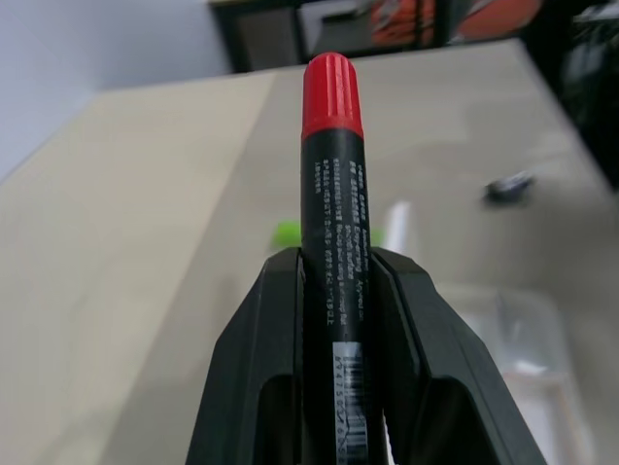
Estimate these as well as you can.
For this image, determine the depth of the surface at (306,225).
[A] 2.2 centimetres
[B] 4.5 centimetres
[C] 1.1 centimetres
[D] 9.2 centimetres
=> D
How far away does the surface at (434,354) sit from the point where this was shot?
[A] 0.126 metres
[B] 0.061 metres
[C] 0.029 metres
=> B
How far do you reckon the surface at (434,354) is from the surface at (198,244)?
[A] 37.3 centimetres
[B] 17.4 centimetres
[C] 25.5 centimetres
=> A
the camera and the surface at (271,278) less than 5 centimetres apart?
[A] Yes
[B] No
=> B
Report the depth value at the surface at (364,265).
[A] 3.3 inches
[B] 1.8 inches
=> A
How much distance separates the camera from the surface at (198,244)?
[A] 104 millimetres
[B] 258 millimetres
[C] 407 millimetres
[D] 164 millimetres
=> C
